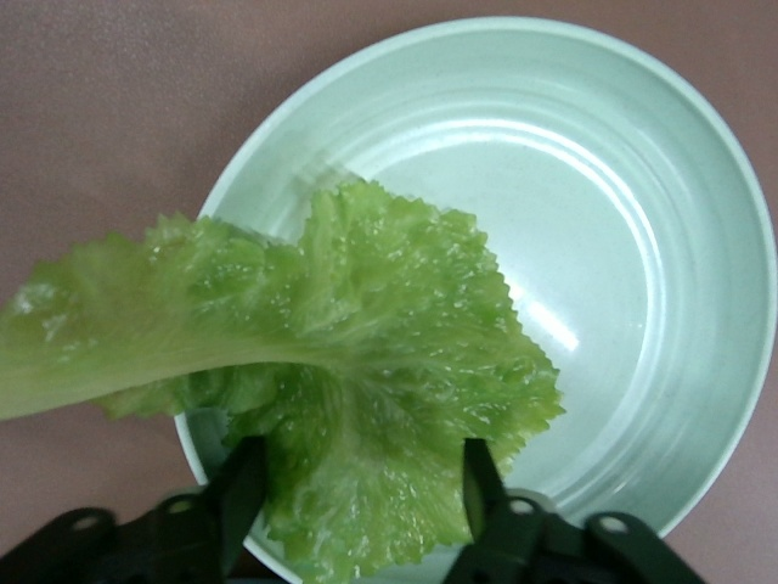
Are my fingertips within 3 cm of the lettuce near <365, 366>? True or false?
False.

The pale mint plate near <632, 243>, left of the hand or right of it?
Right.

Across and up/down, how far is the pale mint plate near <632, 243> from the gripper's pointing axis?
Right by 9.4 cm; up by 8.1 cm.

